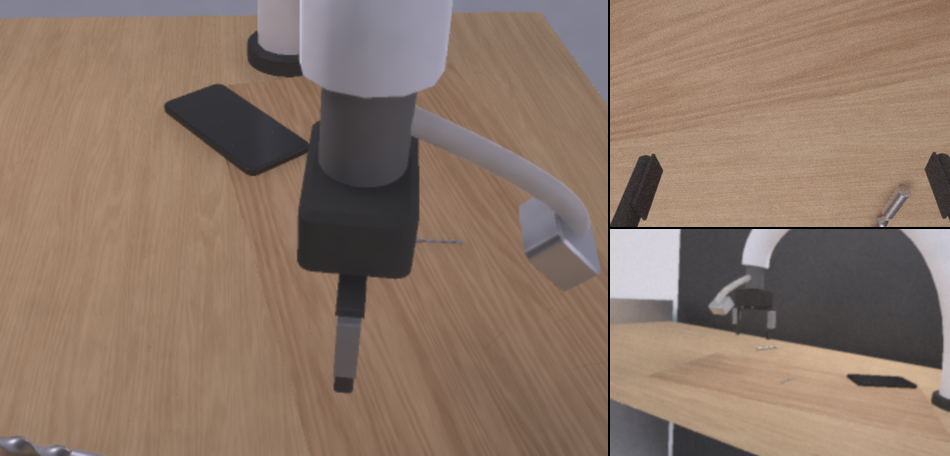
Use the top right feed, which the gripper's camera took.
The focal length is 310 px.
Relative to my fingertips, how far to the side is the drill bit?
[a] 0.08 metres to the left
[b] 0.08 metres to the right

[b] 0.08 metres to the right

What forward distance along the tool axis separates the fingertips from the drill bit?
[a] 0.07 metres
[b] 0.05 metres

[b] 0.05 metres

